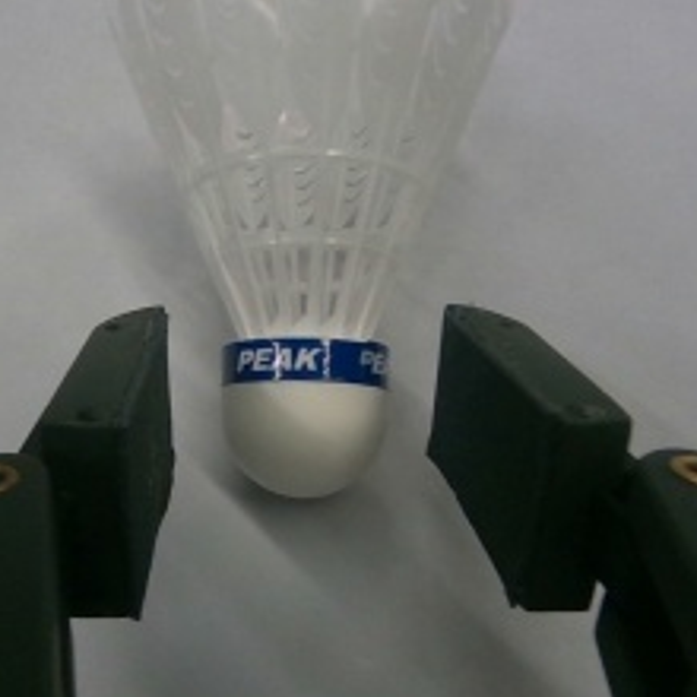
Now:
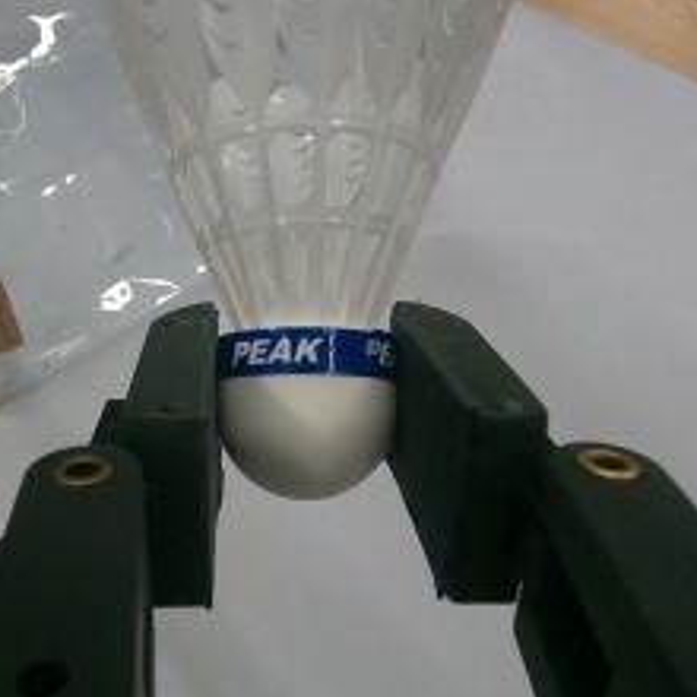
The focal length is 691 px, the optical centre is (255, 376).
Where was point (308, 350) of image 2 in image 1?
moved
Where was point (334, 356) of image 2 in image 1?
moved
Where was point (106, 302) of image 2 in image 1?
out of view
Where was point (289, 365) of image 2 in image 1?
moved
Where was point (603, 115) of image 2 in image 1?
out of view
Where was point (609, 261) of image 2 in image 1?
out of view
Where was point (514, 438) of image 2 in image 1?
on the gripper
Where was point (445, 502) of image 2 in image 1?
on the gripper
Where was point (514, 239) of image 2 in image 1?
out of view
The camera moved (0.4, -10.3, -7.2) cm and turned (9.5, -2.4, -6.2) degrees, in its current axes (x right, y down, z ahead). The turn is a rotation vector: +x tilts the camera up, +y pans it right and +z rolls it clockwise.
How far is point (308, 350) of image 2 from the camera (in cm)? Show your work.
Same point in image 1: it moved, so can't triangulate
Depth ≈ 9.6 cm
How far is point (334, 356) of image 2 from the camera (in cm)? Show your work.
Same point in image 1: it moved, so can't triangulate
Depth ≈ 9.6 cm
